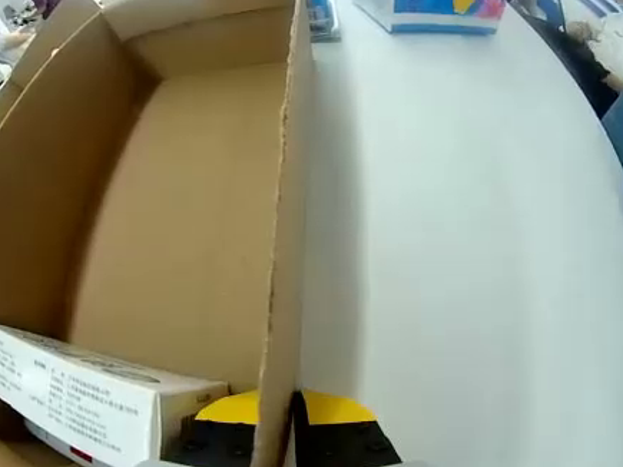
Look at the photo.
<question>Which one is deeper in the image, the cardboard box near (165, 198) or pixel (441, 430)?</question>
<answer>the cardboard box near (165, 198)</answer>
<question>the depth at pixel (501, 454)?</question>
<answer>9.6cm</answer>
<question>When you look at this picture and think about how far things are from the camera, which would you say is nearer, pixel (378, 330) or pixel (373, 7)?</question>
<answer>pixel (378, 330)</answer>
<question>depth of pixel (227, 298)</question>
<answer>13.4cm</answer>
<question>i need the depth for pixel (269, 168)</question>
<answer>16.5cm</answer>
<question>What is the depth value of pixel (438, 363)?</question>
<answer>12.0cm</answer>
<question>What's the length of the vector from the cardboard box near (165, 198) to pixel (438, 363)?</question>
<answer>16.8cm</answer>
